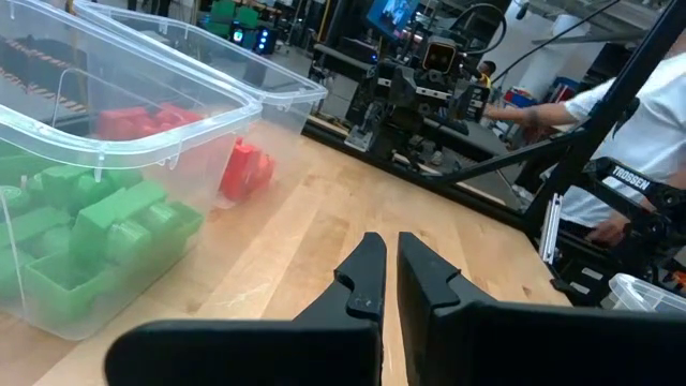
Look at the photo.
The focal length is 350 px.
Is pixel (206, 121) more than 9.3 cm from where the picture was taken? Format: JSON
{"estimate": true}
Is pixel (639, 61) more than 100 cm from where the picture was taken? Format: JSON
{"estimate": false}
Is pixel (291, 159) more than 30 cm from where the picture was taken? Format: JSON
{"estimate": true}
